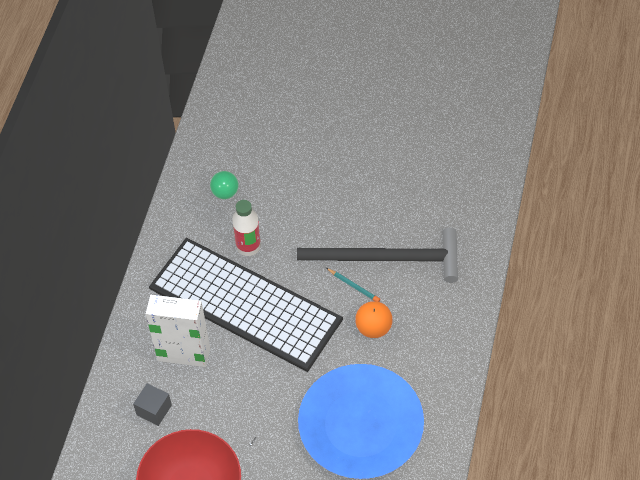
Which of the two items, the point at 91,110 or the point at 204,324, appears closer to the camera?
the point at 204,324

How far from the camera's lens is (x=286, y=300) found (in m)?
2.73

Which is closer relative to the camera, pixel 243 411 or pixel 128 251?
pixel 243 411

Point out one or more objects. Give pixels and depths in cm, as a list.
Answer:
- box (178,330): 256.4 cm
- ball (224,185): 283.1 cm

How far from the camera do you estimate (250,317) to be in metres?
2.71

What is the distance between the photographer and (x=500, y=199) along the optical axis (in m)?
2.86

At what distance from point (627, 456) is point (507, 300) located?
0.51m

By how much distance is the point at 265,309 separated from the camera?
271.7cm

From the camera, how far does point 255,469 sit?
2561mm

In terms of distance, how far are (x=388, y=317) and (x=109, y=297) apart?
45.31 inches

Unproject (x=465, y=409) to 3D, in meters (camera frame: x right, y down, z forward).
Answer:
(0.266, 0.310, 2.614)

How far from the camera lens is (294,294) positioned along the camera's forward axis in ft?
8.98

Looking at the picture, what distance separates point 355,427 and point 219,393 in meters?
0.26

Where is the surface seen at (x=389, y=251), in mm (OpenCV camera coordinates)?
(135, 22, 2770)

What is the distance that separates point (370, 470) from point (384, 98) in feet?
2.78

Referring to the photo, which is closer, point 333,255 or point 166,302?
point 166,302

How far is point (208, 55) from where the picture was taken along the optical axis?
10.091ft

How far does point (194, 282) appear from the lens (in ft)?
9.03
